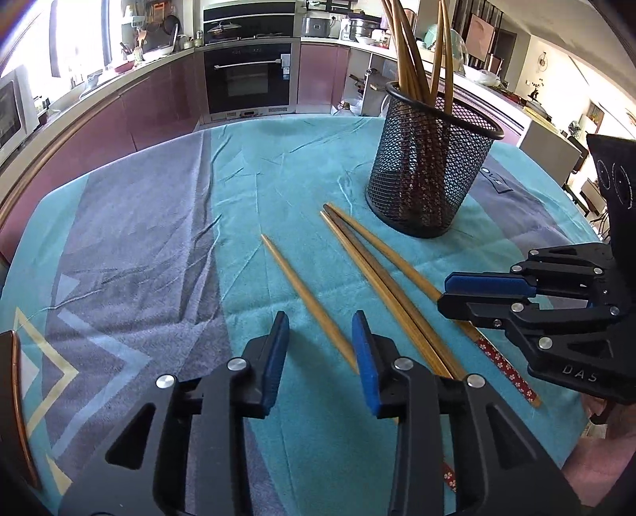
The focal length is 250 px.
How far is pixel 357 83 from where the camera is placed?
4.996ft

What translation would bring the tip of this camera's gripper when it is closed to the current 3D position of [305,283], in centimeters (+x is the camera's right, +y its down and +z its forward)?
(-0.8, -1.9, 1.1)

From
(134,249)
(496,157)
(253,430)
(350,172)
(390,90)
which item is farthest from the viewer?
(496,157)

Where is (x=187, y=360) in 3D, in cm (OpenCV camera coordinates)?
(-6.8, 5.4, 10.5)

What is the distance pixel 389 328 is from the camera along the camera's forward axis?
0.420 ft

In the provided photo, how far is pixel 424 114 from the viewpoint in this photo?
109 mm

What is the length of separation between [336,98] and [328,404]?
2396 millimetres

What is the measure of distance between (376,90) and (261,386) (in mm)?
1743

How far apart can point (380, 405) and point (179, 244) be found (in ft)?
0.501

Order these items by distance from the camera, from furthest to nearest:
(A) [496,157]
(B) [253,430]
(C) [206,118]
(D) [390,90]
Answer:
(C) [206,118] → (A) [496,157] → (D) [390,90] → (B) [253,430]

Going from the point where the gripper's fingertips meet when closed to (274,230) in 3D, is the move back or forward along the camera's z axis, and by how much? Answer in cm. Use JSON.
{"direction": "forward", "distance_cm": 3.3}

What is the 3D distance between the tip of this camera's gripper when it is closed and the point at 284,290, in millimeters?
26

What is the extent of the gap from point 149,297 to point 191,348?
0.149 feet

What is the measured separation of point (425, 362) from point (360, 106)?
1822mm

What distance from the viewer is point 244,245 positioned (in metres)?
0.153

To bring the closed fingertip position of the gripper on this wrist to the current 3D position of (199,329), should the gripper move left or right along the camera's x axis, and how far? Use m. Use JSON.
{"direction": "left", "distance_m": 0.064}

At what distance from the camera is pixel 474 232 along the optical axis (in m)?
0.183

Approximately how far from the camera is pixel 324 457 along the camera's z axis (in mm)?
84

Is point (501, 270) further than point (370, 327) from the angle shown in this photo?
Yes

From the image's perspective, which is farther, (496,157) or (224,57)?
(224,57)

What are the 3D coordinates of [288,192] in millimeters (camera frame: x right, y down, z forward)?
(-24, -50, 189)

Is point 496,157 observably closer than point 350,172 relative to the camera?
No

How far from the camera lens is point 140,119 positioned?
2.307 feet

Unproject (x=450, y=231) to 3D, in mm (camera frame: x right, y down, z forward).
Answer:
(108, -20, 181)

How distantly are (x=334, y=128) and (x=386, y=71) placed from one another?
4.510 ft

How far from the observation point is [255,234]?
0.524 feet

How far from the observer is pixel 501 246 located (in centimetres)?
17.7
